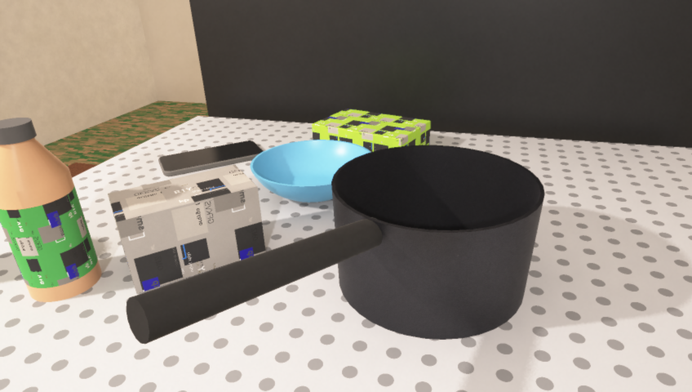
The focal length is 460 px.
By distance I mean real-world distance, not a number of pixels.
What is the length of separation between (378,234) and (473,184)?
17.1cm

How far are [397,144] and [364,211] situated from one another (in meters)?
0.205

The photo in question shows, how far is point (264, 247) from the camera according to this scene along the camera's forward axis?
0.463 meters

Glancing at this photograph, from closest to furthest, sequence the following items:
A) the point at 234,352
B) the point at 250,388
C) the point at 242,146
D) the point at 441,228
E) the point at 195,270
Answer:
1. the point at 250,388
2. the point at 234,352
3. the point at 195,270
4. the point at 441,228
5. the point at 242,146

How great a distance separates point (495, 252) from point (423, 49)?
0.553 meters

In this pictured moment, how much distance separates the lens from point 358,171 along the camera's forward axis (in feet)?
1.436

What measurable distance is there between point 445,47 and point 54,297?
2.157ft

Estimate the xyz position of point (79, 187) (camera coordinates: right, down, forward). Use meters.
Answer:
(-0.360, -0.012, 0.627)

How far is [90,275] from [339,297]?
0.228 m

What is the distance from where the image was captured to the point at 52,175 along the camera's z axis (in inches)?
14.81

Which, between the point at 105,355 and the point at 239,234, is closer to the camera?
the point at 105,355

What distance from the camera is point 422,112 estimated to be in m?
0.838

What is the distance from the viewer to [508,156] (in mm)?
679

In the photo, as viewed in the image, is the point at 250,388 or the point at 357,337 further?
the point at 357,337

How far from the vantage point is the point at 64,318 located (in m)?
0.385

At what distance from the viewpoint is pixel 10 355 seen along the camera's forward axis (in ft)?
1.146

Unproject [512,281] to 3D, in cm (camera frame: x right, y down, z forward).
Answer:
(12.4, 6.4, 34.5)

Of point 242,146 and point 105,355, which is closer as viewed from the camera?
point 105,355

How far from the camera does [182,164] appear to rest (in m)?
0.668

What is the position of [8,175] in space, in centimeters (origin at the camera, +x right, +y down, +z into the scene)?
(-26.2, -1.6, 36.0)

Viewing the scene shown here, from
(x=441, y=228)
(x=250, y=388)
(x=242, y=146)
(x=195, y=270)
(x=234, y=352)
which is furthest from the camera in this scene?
(x=242, y=146)

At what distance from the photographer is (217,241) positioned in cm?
43.3

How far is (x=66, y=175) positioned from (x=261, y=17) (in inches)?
22.20
